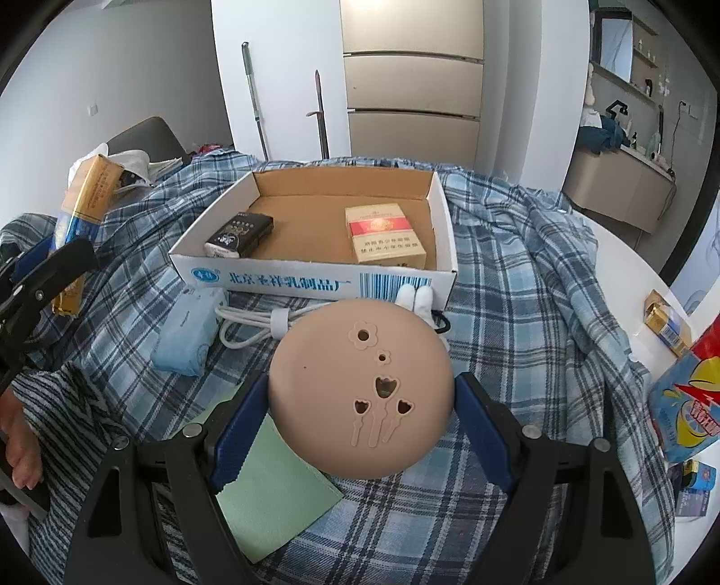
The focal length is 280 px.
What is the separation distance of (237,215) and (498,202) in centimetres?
30.2

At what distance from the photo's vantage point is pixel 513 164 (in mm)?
1098

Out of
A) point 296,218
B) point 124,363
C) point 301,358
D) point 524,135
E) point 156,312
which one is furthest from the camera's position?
point 524,135

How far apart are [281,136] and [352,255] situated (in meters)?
1.665

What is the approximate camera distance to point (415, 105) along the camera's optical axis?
851 mm

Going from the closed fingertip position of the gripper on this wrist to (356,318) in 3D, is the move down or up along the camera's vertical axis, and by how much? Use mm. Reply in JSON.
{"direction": "up", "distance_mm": 28}

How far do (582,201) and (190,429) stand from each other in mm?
1606

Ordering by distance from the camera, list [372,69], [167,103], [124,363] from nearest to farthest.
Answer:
[124,363] → [372,69] → [167,103]

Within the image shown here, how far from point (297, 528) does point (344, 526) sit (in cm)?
2.6

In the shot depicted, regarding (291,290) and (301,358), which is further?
(291,290)

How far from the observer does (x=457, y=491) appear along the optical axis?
12.1 cm

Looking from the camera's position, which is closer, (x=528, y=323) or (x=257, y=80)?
(x=528, y=323)

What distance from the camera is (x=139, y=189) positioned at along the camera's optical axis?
0.369 meters

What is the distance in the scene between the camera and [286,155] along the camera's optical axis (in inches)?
62.84

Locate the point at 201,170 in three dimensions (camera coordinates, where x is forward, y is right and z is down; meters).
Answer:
(0.400, -0.284, -0.234)

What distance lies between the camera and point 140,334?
0.653 feet

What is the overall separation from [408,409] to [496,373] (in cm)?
10.0

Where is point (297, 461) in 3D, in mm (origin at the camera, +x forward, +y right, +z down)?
(134, -35, 91)

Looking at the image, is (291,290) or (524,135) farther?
(524,135)

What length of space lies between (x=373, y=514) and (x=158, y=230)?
1.310 feet

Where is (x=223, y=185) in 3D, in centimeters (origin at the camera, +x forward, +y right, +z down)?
(34.6, -19.8, -16.8)

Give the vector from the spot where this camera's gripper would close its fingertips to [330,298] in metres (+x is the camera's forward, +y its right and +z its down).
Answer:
(0.084, -0.024, -0.038)

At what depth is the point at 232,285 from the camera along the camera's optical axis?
8.56 inches

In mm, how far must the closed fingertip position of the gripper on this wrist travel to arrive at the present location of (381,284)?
81

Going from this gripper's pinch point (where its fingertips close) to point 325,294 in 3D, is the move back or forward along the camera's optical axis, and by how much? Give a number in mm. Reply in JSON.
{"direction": "forward", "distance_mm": 80}

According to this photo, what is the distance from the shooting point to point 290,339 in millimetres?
116

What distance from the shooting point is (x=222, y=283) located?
0.217 m
